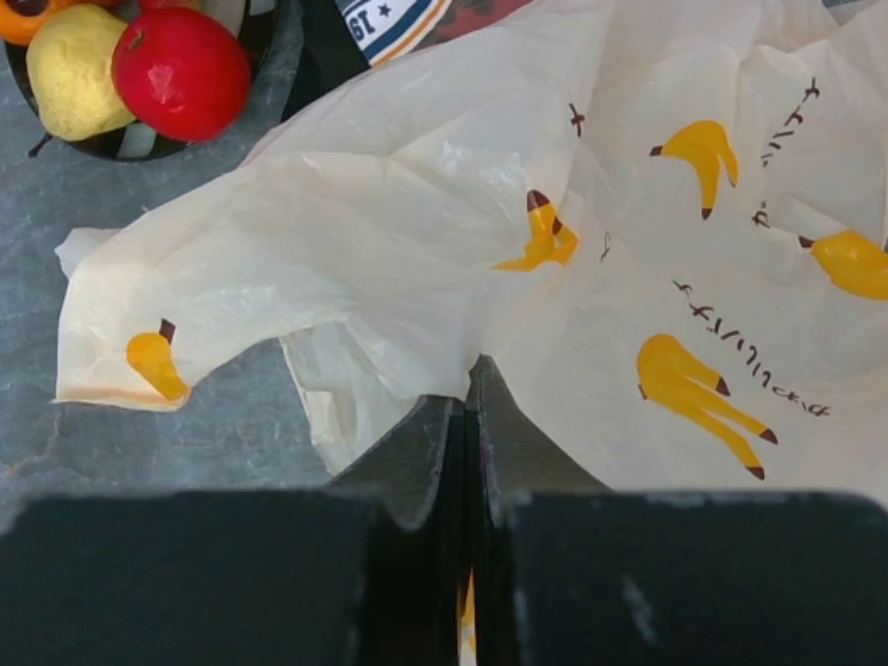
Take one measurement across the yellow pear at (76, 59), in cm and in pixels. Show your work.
Actual span: about 8.1 cm
Edge pixels: (72, 6), (84, 138)
Span in pixels = sqrt((84 - 72)^2 + (138 - 6)^2) = 133 px
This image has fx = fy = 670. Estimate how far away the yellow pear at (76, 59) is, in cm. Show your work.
Depth = focal length * actual span / span in pixels = 670 * 8.1 / 133 = 40.8 cm
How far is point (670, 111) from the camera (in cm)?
23.5
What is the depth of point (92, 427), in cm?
49.8
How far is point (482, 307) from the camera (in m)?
0.167
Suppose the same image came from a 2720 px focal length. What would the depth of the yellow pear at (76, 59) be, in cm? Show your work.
Depth = focal length * actual span / span in pixels = 2720 * 8.1 / 133 = 165.7 cm
